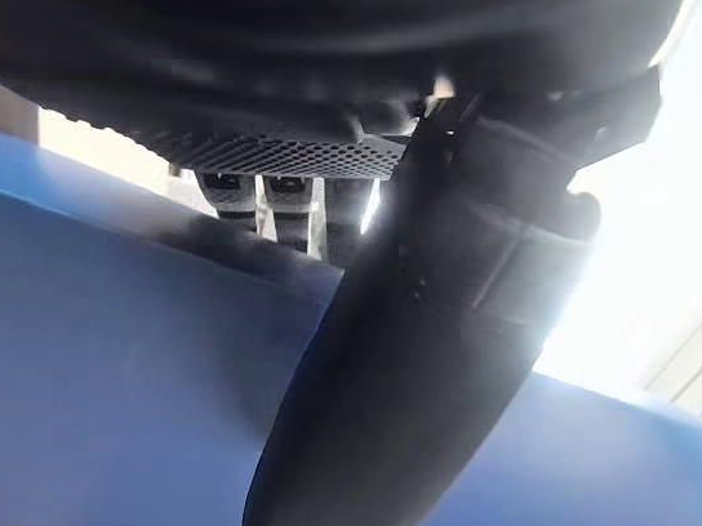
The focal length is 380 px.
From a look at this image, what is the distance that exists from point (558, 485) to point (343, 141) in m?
0.121

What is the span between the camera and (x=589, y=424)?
3.98 inches

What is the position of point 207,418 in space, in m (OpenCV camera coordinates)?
(-0.040, 0.043, 0.104)

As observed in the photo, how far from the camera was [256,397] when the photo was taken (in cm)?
10.1

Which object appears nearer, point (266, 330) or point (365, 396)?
point (365, 396)

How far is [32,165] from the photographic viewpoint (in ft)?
0.369

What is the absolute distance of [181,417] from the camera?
0.354ft

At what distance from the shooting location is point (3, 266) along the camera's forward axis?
96 millimetres

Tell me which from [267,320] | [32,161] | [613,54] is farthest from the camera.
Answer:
[32,161]

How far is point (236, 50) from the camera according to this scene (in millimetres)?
47

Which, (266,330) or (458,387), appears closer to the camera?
(458,387)

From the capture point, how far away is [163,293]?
9.5cm

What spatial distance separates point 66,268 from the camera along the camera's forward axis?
0.308ft

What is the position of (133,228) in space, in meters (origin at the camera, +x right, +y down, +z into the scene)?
(-0.052, -0.008, 0.093)

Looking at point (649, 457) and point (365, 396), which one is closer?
point (365, 396)

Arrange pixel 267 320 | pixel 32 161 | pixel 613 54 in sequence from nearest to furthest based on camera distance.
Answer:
pixel 613 54, pixel 267 320, pixel 32 161

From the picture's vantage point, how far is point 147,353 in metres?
0.101

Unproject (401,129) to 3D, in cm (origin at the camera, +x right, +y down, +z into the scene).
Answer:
(0.8, -2.1, 6.2)

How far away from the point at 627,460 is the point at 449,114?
0.382 ft

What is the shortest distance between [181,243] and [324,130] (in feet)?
0.175

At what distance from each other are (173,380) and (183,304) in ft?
0.077

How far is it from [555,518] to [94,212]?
161mm
